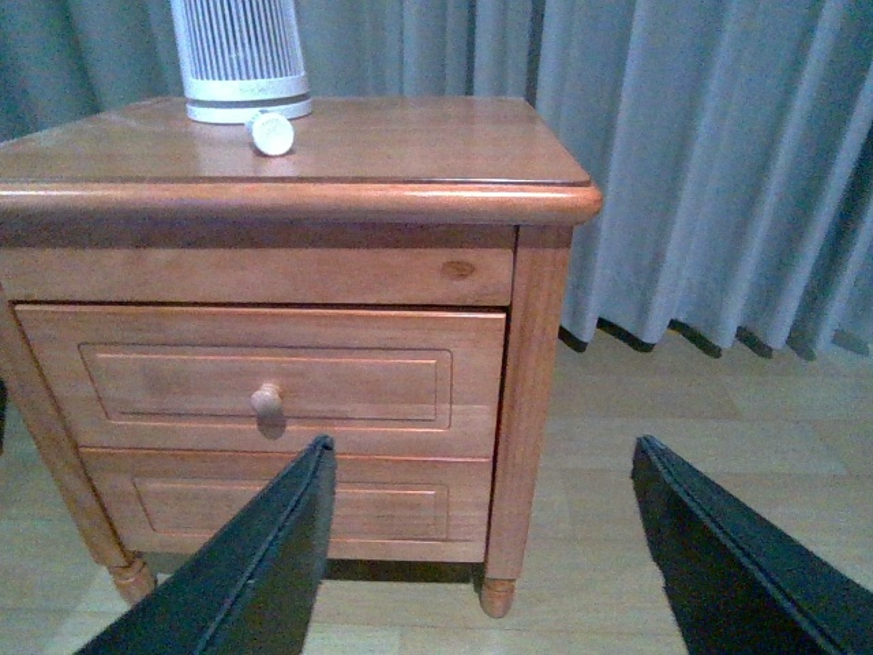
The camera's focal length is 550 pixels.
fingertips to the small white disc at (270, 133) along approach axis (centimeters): 39
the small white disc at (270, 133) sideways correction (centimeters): left: 15
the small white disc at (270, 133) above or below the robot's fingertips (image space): above
